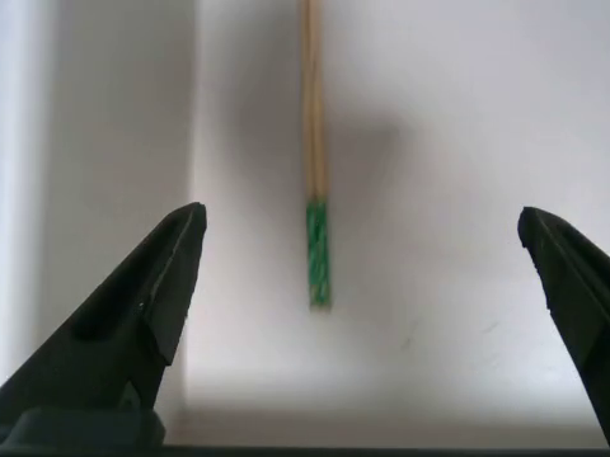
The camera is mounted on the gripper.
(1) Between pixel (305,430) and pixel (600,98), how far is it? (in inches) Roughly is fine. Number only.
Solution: 11
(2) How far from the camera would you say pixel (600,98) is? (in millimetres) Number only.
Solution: 233
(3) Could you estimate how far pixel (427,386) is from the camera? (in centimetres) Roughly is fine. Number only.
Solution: 26
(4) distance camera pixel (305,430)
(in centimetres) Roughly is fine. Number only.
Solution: 27
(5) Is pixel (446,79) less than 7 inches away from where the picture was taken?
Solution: no
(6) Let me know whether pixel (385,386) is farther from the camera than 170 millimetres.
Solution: yes
